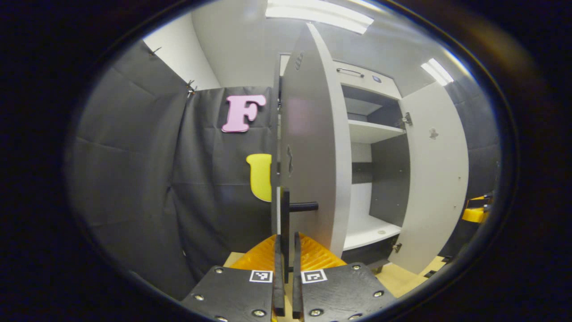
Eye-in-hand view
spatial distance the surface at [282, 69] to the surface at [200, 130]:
75.1 cm
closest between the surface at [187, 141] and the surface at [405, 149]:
the surface at [405, 149]
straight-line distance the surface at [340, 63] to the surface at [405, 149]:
47.3 cm
